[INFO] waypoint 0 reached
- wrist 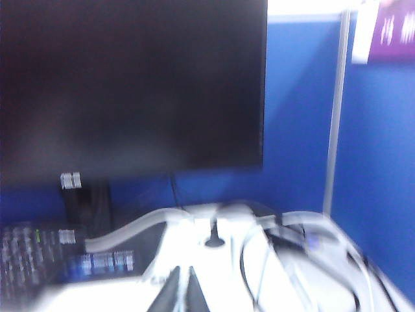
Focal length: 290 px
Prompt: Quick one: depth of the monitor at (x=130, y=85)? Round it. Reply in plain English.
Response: About 42 cm.

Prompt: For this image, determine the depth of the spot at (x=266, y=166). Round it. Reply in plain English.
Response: Depth: 64 cm.

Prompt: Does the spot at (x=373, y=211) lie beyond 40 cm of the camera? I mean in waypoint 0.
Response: Yes

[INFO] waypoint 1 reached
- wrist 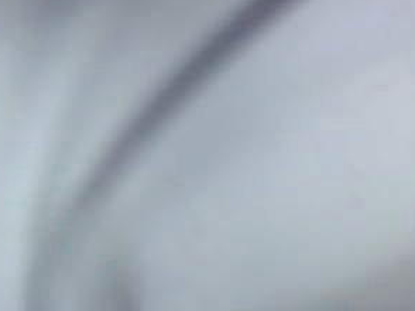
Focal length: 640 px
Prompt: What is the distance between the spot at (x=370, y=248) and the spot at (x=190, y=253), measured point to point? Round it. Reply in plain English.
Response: Just about 3 cm.

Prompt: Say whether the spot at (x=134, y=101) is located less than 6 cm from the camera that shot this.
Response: No

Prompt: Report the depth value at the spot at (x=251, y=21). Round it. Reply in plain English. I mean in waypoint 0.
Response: Close to 41 cm.

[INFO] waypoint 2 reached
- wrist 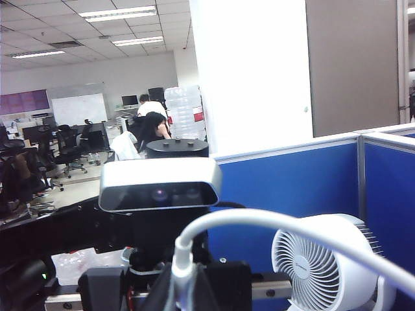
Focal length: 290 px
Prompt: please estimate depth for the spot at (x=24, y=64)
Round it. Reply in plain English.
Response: I'd say 574 cm.

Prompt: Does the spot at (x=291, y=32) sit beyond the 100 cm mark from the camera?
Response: Yes

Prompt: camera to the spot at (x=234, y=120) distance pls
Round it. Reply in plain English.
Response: Depth: 204 cm.

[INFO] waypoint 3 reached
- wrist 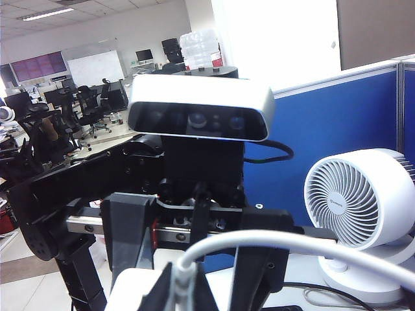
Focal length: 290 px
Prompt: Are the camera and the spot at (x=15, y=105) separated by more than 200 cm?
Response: Yes

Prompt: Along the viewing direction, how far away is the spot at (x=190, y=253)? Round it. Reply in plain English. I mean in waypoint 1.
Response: It's 10 cm away.

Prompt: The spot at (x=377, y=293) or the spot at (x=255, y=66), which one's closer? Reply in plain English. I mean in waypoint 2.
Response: The closer one is the spot at (x=377, y=293).

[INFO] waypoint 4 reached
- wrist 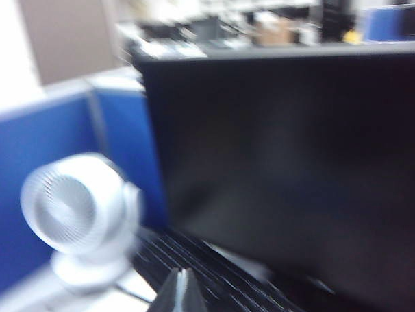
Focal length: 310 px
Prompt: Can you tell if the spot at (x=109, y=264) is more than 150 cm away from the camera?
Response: No

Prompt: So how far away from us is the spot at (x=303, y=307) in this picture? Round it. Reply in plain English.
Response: Depth: 57 cm.

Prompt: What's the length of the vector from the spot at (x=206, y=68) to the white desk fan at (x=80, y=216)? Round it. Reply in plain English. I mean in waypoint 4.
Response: About 46 cm apart.

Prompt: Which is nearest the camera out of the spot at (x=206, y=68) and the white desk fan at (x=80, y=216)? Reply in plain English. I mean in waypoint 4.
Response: The spot at (x=206, y=68) is closest.

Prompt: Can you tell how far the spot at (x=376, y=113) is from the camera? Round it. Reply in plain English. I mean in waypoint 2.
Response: Around 193 cm.

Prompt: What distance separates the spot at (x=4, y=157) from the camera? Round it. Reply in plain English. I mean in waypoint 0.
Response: 44 cm from the camera.

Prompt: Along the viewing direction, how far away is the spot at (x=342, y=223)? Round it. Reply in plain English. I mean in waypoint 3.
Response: Roughly 60 cm.

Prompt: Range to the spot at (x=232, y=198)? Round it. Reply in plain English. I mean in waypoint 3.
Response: About 19 cm from the camera.

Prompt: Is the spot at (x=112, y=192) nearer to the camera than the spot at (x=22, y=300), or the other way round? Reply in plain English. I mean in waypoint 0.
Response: I'd say the spot at (x=22, y=300).

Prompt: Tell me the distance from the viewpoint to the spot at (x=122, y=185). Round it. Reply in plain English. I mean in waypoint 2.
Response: 17 cm or so.

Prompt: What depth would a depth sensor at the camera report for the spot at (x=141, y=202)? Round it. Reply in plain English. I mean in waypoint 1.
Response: 9 cm, roughly.

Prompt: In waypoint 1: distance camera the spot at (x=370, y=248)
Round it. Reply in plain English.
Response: The camera is 11 cm from the spot at (x=370, y=248).

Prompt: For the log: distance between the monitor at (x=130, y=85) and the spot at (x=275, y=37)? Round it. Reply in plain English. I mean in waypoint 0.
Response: It comes to 29 cm.

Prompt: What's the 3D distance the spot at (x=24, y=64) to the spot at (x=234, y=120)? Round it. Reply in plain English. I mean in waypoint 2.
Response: Close to 550 cm.

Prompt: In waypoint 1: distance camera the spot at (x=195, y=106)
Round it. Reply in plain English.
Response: About 8 cm.

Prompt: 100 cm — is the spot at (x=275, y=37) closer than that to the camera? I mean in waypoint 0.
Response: Yes

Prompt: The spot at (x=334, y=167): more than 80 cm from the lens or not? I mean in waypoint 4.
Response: No

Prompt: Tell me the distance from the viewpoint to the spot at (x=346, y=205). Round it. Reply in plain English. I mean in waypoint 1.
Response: Maybe 10 cm.

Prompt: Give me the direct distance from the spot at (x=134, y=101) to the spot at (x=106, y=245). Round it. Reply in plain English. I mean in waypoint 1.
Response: Approximately 2 cm.

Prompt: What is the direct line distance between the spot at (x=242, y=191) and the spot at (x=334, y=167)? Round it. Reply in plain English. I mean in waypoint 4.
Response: Around 15 cm.

